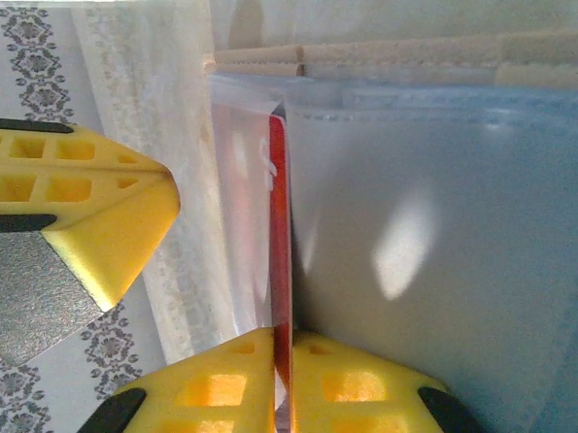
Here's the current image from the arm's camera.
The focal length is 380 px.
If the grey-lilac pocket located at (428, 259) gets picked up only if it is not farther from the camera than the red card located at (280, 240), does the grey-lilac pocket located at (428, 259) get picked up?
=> Yes.
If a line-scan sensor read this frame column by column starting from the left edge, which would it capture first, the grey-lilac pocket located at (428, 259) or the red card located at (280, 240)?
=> The red card.
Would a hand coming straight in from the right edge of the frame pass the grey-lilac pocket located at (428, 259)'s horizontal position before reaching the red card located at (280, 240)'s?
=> Yes.
